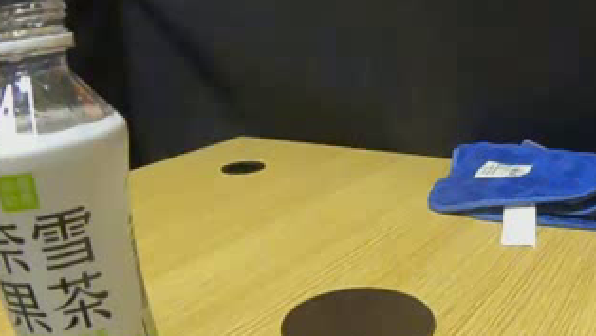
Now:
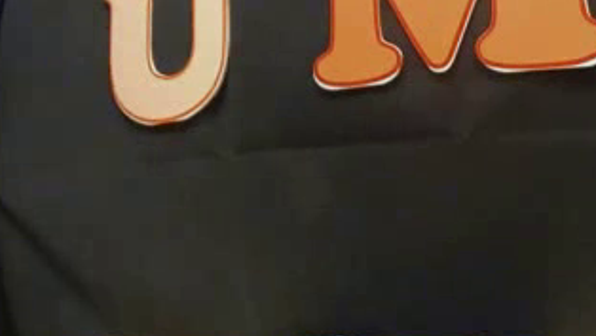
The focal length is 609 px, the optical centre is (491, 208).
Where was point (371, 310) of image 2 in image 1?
[570, 116]
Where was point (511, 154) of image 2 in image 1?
out of view
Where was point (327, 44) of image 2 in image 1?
out of view
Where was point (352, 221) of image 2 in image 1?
[569, 10]
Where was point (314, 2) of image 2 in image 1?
out of view
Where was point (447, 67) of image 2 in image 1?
out of view
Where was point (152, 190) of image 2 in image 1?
out of view
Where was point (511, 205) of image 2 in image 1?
out of view
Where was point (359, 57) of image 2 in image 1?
out of view
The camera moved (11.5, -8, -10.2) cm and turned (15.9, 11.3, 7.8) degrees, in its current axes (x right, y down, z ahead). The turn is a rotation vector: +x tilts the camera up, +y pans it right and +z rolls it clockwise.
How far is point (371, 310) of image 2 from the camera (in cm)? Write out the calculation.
Same point in image 1: (570, 116)
Lens distortion: too large to triangulate
Depth by eye ~ 77.7 cm
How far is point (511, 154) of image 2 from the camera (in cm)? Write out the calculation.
Same point in image 1: out of view, so can't triangulate
Depth by eye ~ 70.8 cm
